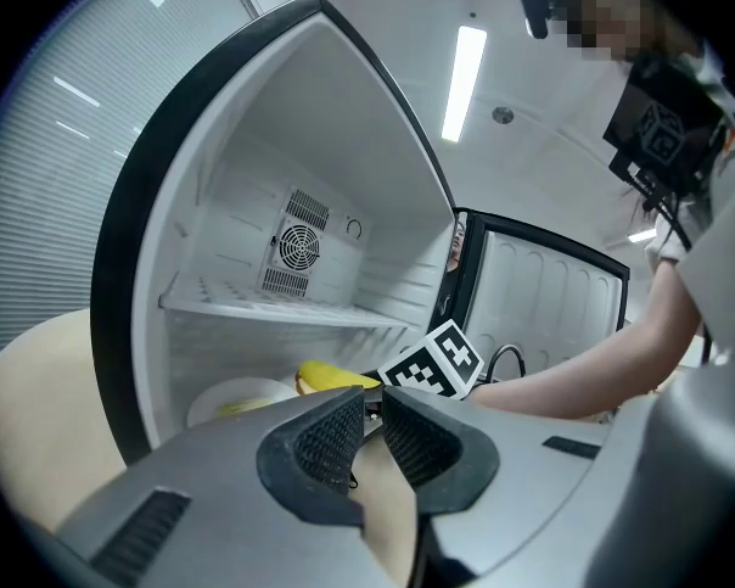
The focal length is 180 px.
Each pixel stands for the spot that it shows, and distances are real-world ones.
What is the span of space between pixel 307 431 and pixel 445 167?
3.535 meters

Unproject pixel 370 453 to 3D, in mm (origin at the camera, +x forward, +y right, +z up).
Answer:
(260, 4, -276)

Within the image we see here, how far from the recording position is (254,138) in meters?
0.199

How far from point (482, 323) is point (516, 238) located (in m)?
0.182

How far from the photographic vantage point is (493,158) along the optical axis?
220.5 centimetres

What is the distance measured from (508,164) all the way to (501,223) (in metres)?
3.352

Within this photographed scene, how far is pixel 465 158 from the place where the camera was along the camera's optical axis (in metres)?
2.413

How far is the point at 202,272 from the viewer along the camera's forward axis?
0.210 m

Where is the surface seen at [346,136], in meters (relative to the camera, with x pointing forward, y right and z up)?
(0.193, -0.028, 0.202)

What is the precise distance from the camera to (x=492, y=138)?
197.0cm

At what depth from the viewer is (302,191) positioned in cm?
30.0

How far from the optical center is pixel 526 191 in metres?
2.114

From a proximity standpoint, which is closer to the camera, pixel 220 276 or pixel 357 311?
pixel 220 276

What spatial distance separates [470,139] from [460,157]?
1.141ft

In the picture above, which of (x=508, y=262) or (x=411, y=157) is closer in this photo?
(x=411, y=157)

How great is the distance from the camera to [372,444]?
0.280 m

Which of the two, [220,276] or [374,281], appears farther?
[374,281]
